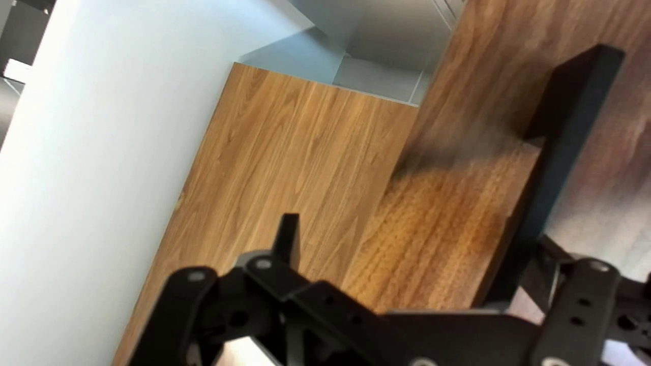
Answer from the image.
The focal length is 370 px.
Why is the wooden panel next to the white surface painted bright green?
It isn't green; it has a brown wood-grain finish.

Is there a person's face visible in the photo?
No, there's no face in view.

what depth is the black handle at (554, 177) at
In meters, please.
about 0.138 m

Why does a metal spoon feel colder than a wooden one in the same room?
Metal conducts heat away from your hand faster than wood does.

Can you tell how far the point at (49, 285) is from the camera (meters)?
about 0.749 m

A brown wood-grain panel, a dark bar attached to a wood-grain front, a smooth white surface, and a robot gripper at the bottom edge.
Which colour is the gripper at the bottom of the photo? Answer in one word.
Black

